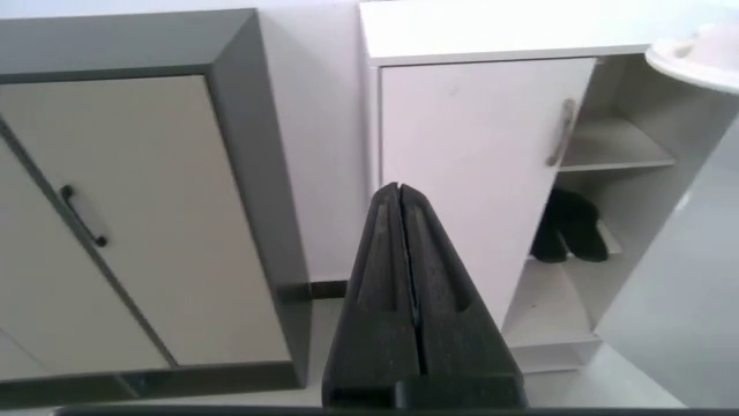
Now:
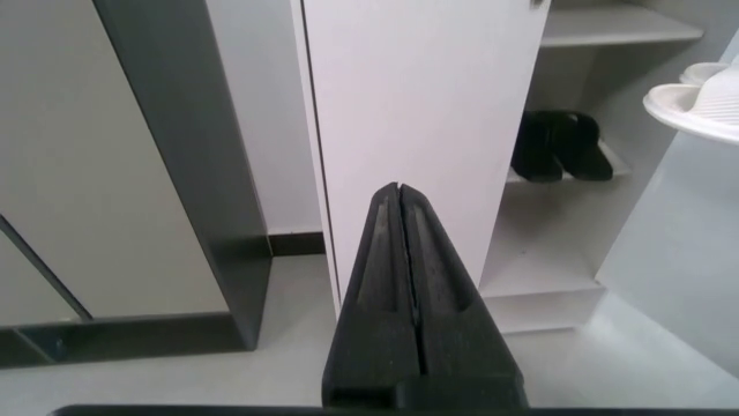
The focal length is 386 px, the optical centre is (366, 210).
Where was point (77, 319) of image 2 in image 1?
[167, 366]
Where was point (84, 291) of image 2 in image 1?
[178, 347]
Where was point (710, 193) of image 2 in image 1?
[684, 283]
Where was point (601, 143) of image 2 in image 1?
[599, 226]
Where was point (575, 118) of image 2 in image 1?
[579, 201]
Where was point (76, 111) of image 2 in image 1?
[206, 235]
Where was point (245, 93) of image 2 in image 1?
[303, 177]
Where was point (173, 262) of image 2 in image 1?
[254, 328]
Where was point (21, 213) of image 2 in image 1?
[145, 296]
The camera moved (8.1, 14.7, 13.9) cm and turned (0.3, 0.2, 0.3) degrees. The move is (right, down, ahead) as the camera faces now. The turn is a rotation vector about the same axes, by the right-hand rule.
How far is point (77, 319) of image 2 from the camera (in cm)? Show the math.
Same point in image 1: (167, 366)
Lens distortion: small
Corrected for the turn = (167, 366) rotated by (-0.3, -0.2, -0.3) degrees = (166, 370)
Shift in x = 166 - 77 = 89 px
Pixels from centre = 166 - 366 = -200 px
Depth = (focal length × move right - pixels from centre × move ahead) / shift = (386 × 8.1 - (-200) × 13.9) / 89 = (3126.6 - (-2780)) / 89 = 5906.6 / 89 = 66.4 cm
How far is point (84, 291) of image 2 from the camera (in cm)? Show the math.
Same point in image 1: (178, 347)
Lens distortion: small
Corrected for the turn = (178, 347) rotated by (-0.3, -0.2, -0.3) degrees = (177, 351)
Shift in x = 177 - 84 = 93 px
Pixels from centre = 177 - 366 = -189 px
Depth = (focal length × move right - pixels from centre × move ahead) / shift = (386 × 8.1 - (-189) × 13.9) / 93 = (3126.6 - (-2627.1)) / 93 = 5753.7 / 93 = 61.9 cm
